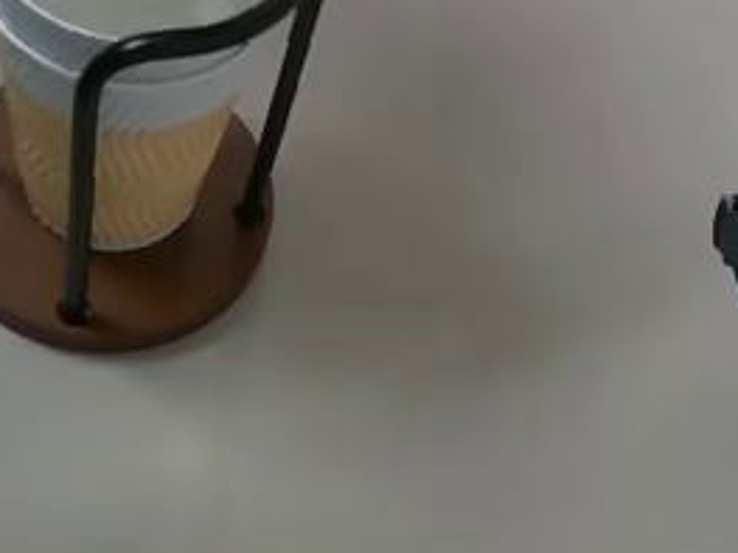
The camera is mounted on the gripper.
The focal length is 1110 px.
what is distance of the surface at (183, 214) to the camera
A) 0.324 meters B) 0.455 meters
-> A
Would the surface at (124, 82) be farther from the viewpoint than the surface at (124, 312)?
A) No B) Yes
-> A
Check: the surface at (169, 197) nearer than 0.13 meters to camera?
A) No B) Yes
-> A
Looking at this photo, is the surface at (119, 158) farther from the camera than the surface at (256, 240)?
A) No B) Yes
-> A
